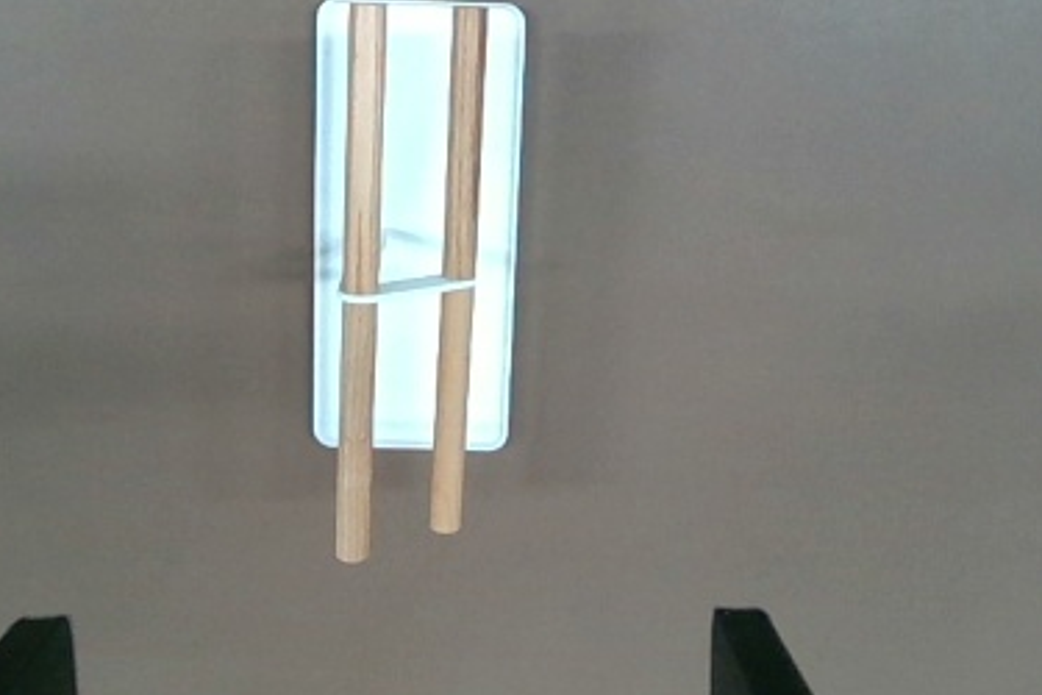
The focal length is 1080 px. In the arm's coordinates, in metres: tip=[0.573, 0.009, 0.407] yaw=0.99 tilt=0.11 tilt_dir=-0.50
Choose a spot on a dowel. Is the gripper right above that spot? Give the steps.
Dowel: at (468, 20)
Where the gripper would land: (439, 191)
Error right in the picture ≈ 0.015 m
Error up in the picture ≈ 0.088 m
Picture right, in the arm's axes = (cos(yaw), sin(yaw)) = (cos(0.99), sin(0.99)) = (0.549, 0.836)
Picture up, in the arm's axes = (-sin(yaw), cos(yaw)) = (-0.836, 0.549)
Move = error right × picture right + error up × picture up = 0.015 × (0.549, 0.836) + 0.088 × (-0.836, 0.549) = (-0.065, 0.061) m
Target = tip + move = (0.573, 0.009) + (-0.065, 0.061) = (0.508, 0.070) m
Distance to move = √((-0.065)² + 0.061²) = 0.089 m
Lined up (within 0.02 m)? 0.089 ≥ 0.02, so no
